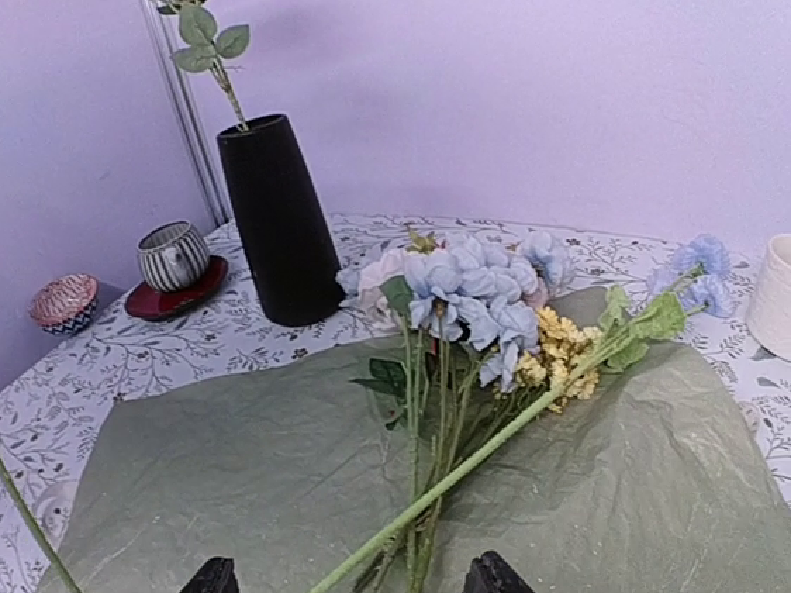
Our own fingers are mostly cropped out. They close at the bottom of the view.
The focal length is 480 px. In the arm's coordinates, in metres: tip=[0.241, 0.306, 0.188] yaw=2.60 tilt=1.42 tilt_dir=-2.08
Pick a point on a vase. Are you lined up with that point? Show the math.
Vase: pixel (289, 247)
Spot straight below the gripper: below the image
Offset right in the image ≈ -0.072 m
Offset up in the image ≈ 0.382 m
Image right, in the arm's axes = (cos(yaw), sin(yaw)) = (cos(2.60), sin(2.60)) = (-0.857, 0.516)
Image up, in the arm's axes = (-sin(yaw), cos(yaw)) = (-0.516, -0.857)
Move = offset right × image right + offset up × image up = -0.072 × (-0.857, 0.516) + 0.382 × (-0.516, -0.857) = (-0.135, -0.365) m
Goal = tip + move = (0.241, 0.306) + (-0.135, -0.365) = (0.106, -0.059) m
Length of the move = √((-0.135)² + (-0.365)²) = 0.389 m
Lined up (within 0.02 m)? 0.389 ≥ 0.02, so no
